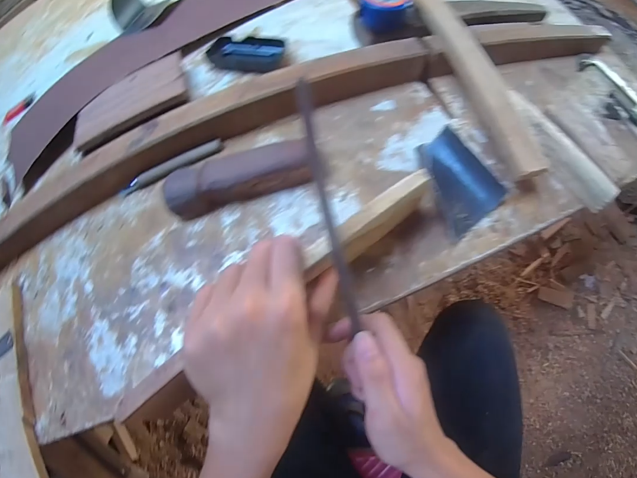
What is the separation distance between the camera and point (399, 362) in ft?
0.832

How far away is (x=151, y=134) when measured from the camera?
13.36 inches

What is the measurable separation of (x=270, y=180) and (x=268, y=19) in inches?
12.12

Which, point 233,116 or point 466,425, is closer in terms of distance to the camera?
point 233,116

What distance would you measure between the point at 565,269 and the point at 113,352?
1232 millimetres

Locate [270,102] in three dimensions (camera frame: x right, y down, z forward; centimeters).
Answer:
(-5.7, -14.5, 37.2)

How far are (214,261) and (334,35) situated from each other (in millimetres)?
350

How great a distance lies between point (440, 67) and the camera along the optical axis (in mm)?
400

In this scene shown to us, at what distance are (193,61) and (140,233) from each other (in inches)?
9.65

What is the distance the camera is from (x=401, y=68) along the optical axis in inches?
15.27

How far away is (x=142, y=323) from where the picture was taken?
314mm

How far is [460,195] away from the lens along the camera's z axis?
33.7 centimetres

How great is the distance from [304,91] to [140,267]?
9.76 inches

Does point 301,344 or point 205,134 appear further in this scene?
point 205,134

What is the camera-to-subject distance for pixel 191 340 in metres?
0.197

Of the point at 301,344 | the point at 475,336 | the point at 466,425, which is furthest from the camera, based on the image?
the point at 475,336

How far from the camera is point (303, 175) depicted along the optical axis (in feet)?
1.174

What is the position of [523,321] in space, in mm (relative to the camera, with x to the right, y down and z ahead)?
(634, 261, 991)

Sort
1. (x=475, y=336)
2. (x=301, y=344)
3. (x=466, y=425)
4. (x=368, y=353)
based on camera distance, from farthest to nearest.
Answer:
(x=475, y=336)
(x=466, y=425)
(x=368, y=353)
(x=301, y=344)

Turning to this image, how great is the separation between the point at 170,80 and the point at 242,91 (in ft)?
0.385

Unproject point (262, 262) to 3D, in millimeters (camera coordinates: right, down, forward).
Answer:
(-35, 14, 223)

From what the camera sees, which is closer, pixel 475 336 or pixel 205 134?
pixel 205 134

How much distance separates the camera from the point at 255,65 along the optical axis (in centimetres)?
43.2
